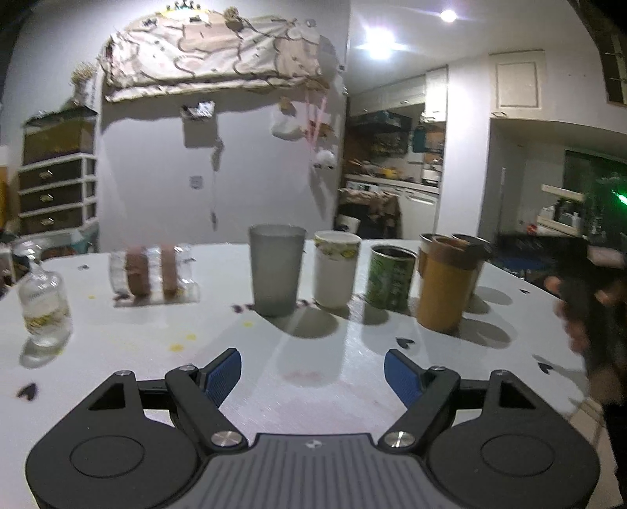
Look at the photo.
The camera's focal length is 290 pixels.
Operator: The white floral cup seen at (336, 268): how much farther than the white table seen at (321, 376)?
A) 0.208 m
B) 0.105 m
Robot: B) 0.105 m
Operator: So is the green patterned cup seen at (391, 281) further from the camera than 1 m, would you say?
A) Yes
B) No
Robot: B) No
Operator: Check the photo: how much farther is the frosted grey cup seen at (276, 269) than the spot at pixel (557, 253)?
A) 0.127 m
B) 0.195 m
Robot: B) 0.195 m
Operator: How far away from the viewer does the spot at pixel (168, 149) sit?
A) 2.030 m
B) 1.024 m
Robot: B) 1.024 m
